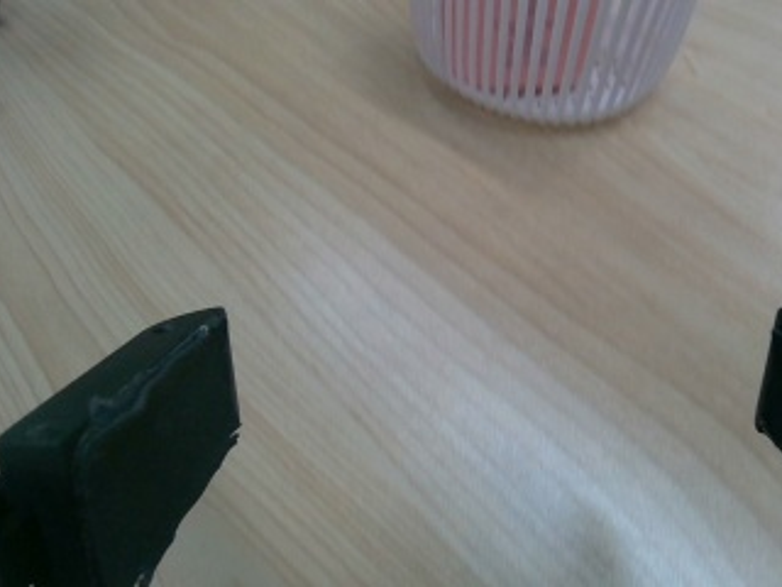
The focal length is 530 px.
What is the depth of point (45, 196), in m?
0.228
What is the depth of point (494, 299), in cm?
19.1
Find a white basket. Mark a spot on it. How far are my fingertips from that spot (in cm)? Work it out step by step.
Where the fingertips would meet: at (490, 324), depth ≈ 11.2 cm
White basket: at (607, 42), depth ≈ 19.8 cm
Forward = object depth − fingertip depth = 19.8 − 11.2 = 8.6 cm
Right of the fingertips ≈ 5.1 cm
Down from the fingertips ≈ -10.0 cm
Distance = √(forward² + right² + down²) = √(8.6² + 5.1² + (-10.0)²) = 14.1 cm
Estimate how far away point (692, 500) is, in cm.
15.2
